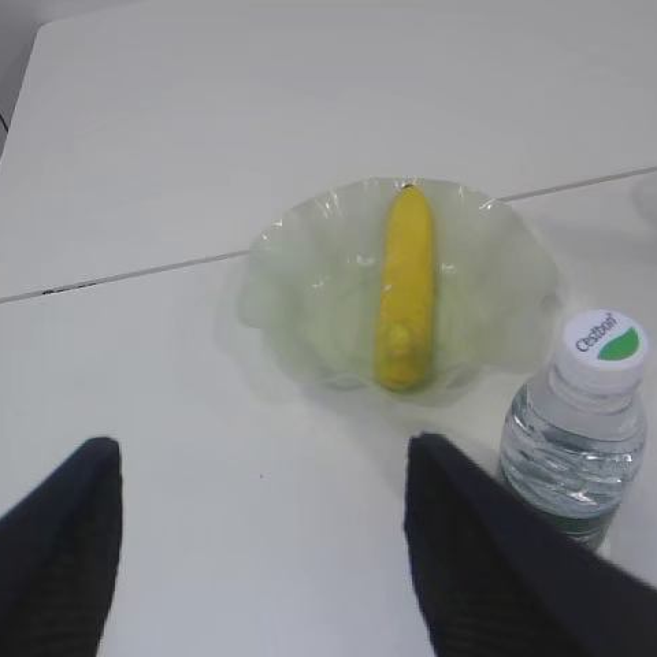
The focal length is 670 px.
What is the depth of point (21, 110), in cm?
85.3
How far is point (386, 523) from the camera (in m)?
0.407
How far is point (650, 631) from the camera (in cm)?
6.4
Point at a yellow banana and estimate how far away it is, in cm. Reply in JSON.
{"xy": [403, 336], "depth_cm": 38.9}
